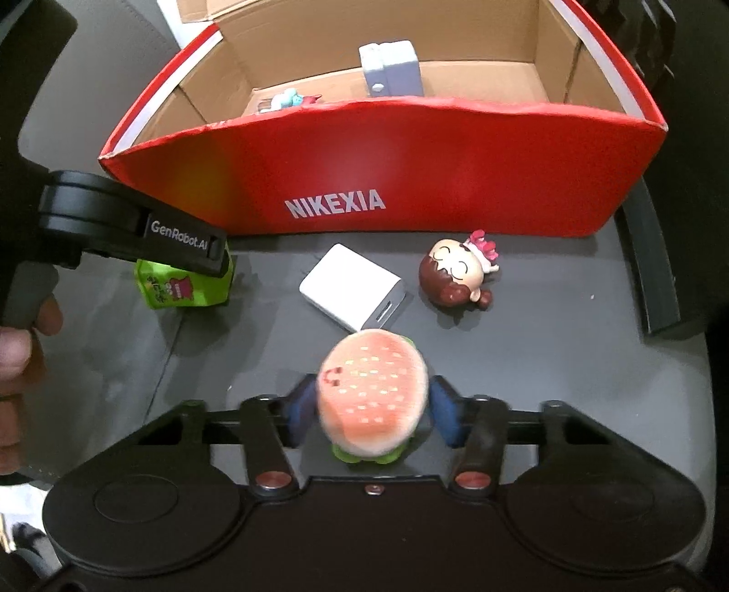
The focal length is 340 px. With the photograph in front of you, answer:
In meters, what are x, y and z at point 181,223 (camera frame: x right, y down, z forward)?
(-0.087, -0.034, 0.131)

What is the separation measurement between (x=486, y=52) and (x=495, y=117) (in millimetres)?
224

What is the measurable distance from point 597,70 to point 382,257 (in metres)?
0.18

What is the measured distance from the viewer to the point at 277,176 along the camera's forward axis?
6.60 inches

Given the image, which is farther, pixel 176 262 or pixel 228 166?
pixel 228 166

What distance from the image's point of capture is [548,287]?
0.18 metres

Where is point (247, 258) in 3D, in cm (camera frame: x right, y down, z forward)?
(-9.4, -2.9, 23.6)

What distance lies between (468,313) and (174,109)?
0.917 ft

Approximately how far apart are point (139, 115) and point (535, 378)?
31.7 centimetres

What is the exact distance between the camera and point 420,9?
8.67 inches

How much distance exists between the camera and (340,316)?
0.18 meters

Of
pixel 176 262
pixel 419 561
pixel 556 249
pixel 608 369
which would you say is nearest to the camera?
pixel 419 561

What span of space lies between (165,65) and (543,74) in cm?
37.2

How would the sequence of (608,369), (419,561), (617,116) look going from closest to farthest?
1. (419,561)
2. (617,116)
3. (608,369)

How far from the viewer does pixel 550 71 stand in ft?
0.69

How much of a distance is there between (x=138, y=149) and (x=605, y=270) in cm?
29.1

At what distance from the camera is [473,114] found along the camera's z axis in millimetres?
115

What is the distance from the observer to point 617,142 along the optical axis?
4.23 inches

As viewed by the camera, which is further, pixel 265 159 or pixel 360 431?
pixel 265 159

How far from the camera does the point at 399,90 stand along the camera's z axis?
0.25 meters

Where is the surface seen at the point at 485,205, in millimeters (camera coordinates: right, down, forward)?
(59, -50, 173)

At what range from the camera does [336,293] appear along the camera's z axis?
185 millimetres

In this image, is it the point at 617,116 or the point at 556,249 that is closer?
the point at 617,116
